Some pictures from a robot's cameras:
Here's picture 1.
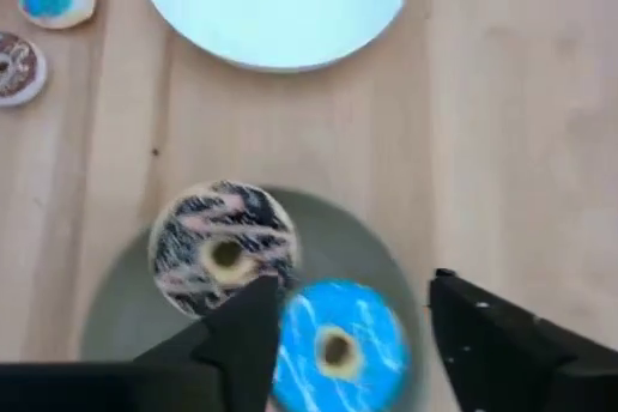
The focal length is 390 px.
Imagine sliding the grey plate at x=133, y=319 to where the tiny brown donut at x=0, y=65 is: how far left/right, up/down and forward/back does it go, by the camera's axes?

Left 89 mm, up 157 mm, forward 9 mm.

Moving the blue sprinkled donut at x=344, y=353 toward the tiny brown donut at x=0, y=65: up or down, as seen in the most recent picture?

Up.

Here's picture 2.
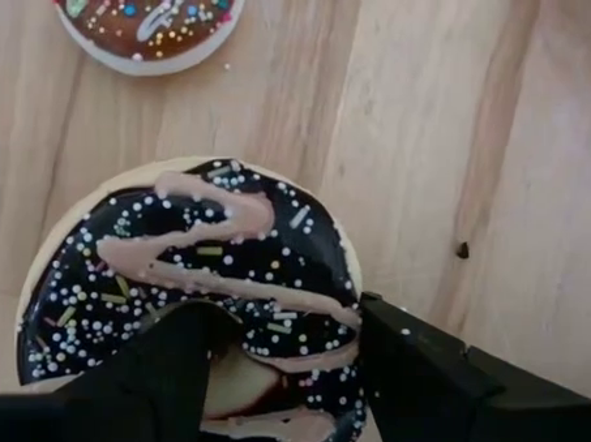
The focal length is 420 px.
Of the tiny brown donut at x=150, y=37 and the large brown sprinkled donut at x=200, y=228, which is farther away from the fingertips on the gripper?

The tiny brown donut.

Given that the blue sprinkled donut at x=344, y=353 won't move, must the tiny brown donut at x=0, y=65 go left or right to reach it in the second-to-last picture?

Right.

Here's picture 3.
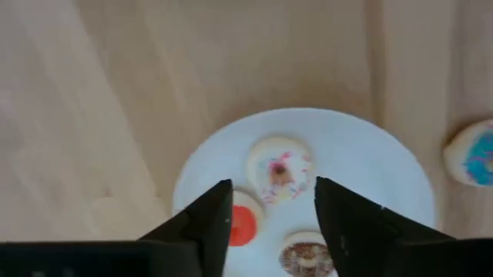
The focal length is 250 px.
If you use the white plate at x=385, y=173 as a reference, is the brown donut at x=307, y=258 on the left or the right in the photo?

Left.

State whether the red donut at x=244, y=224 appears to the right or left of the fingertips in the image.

Left.

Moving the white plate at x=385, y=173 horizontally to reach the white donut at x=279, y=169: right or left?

Left.

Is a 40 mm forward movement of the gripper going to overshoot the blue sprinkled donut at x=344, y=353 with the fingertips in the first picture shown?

No.

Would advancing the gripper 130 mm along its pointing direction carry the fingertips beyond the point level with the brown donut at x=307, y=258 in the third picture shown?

Yes.

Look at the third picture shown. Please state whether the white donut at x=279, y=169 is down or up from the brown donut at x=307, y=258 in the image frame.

Up.

